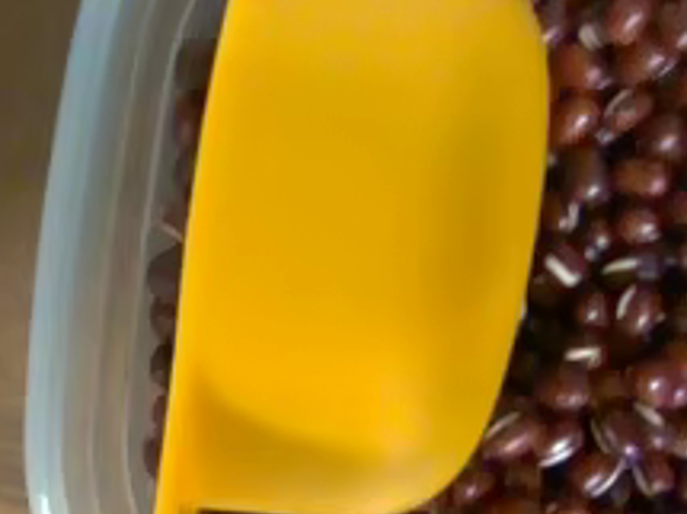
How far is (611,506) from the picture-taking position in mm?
146

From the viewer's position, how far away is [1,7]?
0.18 meters

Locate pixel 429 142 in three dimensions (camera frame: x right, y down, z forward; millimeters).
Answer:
(8, -11, 104)

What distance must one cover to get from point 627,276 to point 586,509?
0.03 meters

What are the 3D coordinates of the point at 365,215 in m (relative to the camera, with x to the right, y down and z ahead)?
(0.002, -0.004, 0.100)

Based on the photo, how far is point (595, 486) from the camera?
0.14 m

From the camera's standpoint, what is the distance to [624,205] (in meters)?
0.14

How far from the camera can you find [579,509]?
143mm

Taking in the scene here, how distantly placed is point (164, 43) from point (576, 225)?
2.40 inches

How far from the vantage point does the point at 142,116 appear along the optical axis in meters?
0.11

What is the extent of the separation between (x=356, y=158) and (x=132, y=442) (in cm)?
4.2

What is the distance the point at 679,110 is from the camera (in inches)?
5.60

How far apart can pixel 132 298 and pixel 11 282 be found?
76 millimetres

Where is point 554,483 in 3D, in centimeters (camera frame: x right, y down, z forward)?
(2.8, 3.1, 14.4)

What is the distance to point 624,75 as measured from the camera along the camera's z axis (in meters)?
0.14

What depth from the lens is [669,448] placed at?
0.14 metres

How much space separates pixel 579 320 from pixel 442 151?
47mm
